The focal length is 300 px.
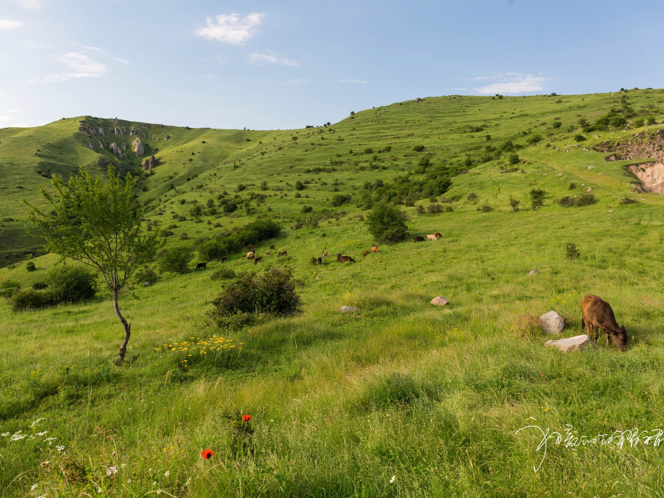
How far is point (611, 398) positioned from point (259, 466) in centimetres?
458

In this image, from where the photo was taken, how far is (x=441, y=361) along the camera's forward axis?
20.3 ft

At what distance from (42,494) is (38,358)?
8728 millimetres

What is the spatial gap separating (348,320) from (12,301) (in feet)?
85.9

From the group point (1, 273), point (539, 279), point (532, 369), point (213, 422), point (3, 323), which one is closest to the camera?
point (213, 422)

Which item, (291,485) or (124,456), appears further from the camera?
(124,456)

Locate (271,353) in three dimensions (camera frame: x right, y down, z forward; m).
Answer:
(-1.70, 3.00, 8.60)

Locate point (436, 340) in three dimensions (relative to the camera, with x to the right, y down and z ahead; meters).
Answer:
(2.88, 2.52, 8.13)

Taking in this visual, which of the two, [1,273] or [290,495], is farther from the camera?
[1,273]

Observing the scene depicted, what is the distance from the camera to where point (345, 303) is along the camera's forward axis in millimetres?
13168

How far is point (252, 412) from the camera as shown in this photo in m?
5.02

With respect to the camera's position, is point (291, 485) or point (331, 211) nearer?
point (291, 485)

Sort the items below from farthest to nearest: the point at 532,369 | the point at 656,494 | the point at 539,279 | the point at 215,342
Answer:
the point at 539,279 → the point at 215,342 → the point at 532,369 → the point at 656,494

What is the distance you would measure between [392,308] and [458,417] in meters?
8.23

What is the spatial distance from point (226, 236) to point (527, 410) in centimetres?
3894

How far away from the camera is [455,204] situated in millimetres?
39221

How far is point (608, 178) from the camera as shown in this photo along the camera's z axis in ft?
103

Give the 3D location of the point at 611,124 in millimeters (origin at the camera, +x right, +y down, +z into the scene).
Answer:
(43220, -19126, 45071)

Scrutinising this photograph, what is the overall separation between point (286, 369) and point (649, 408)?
20.4ft

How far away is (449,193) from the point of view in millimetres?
43080

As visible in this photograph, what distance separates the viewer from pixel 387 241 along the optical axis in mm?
27651

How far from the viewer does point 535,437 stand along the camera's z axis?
3.28 meters

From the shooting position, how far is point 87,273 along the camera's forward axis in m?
25.7
